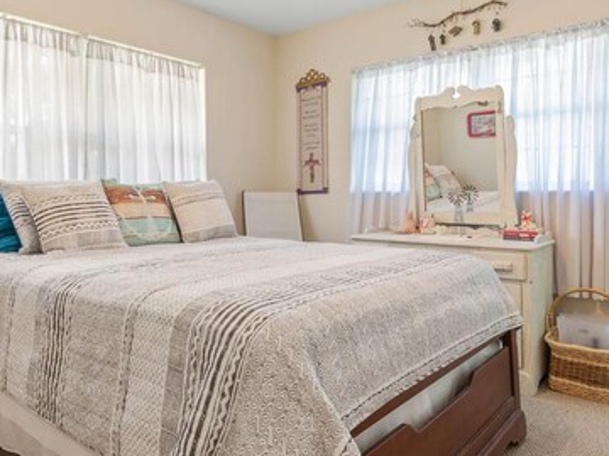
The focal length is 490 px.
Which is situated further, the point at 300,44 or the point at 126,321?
the point at 300,44

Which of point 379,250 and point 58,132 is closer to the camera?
point 379,250

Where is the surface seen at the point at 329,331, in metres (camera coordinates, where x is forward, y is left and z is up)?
(1.25, -0.06, -0.25)

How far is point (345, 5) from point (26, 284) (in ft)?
9.85

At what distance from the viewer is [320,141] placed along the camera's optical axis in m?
4.21

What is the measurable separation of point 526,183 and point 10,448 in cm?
306

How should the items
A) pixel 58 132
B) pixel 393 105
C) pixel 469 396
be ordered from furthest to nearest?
1. pixel 393 105
2. pixel 58 132
3. pixel 469 396

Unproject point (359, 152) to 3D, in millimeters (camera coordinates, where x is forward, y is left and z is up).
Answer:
(3928, -440, 615)

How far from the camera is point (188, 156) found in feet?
12.3

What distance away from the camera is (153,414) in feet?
4.22

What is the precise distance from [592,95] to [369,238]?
1618mm

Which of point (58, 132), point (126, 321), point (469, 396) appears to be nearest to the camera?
point (126, 321)

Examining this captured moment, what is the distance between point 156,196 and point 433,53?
2182 millimetres

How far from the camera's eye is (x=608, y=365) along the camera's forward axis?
263 centimetres

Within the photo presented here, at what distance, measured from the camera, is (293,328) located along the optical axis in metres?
1.17

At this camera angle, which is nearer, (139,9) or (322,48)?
(139,9)

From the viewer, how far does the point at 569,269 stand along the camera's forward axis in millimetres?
3031

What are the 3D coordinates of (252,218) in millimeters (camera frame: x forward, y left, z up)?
(4115, 432, 90)

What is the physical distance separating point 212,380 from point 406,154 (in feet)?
9.23

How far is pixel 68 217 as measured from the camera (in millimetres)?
2407

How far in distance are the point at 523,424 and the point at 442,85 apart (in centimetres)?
225

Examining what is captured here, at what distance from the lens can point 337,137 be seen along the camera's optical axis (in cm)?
411

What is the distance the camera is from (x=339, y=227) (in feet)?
13.7
